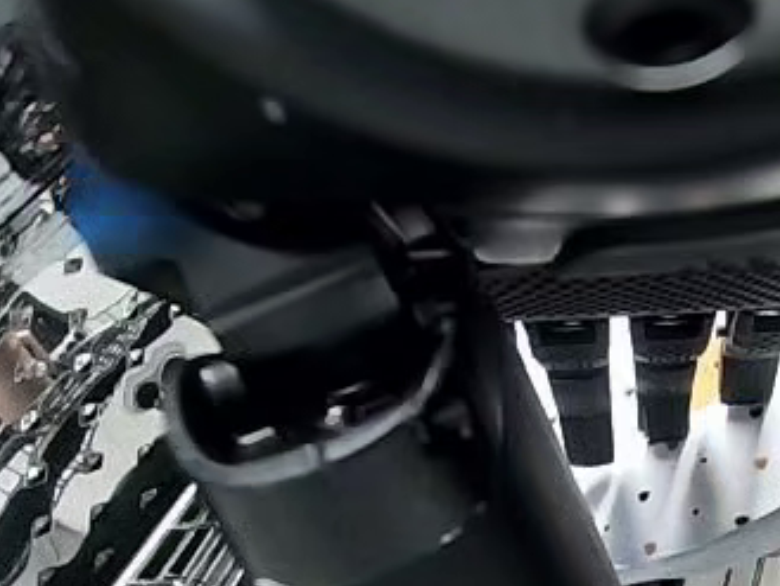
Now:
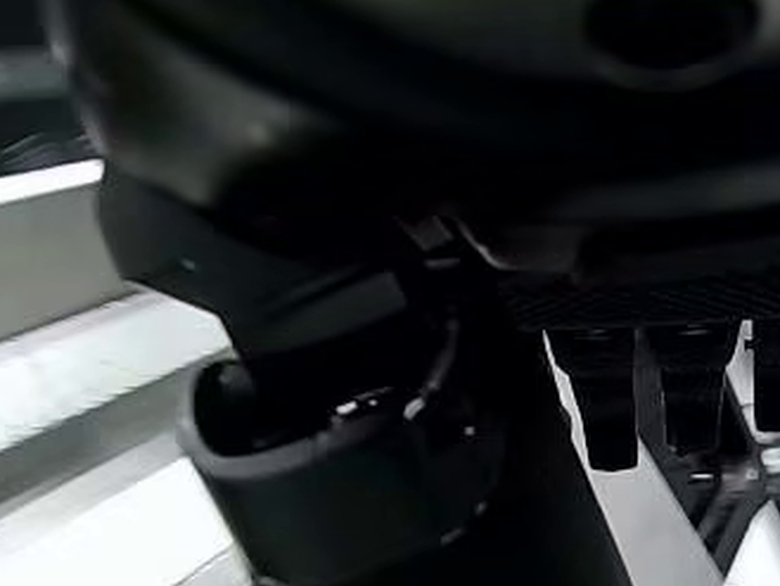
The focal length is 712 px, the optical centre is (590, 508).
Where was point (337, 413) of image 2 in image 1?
on the gripper
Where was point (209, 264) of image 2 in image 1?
on the gripper
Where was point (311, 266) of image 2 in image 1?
on the gripper
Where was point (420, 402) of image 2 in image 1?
on the gripper
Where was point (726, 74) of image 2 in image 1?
on the gripper
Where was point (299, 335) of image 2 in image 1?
on the gripper
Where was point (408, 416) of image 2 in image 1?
on the gripper
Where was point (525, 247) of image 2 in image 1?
on the gripper
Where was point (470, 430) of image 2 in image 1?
on the gripper
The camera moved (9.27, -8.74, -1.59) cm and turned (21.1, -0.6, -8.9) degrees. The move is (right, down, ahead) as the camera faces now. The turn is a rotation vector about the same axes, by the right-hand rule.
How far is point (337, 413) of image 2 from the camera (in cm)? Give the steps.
Match in image 1: it moves with the camera, so can't triangulate
Estimated depth: about 6.0 cm
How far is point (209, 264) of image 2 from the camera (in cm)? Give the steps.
Match in image 1: it moves with the camera, so can't triangulate
Estimated depth: about 5.7 cm
